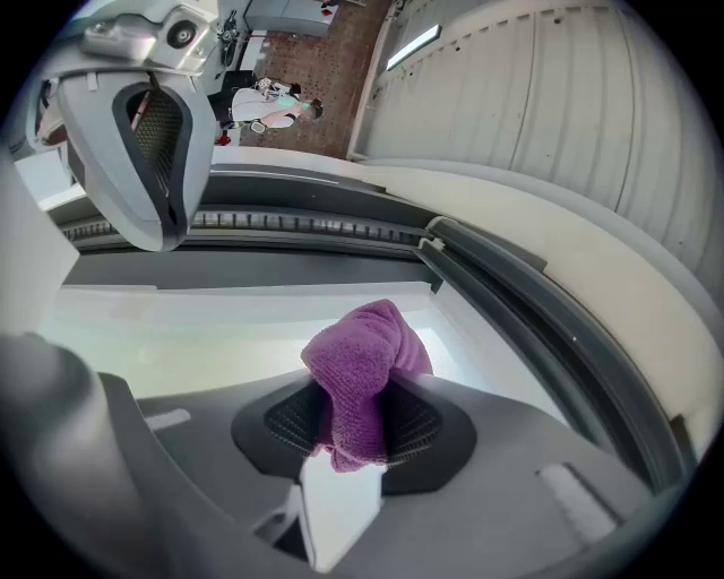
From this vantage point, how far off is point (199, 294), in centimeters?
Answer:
roughly 14.1 cm
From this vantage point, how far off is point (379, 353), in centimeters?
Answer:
roughly 8.4 cm
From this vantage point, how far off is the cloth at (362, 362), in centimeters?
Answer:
roughly 8.1 cm
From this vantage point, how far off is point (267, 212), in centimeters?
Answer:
roughly 14.0 cm
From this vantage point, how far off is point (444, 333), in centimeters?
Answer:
roughly 18.6 cm
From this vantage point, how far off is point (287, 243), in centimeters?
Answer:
roughly 15.1 cm
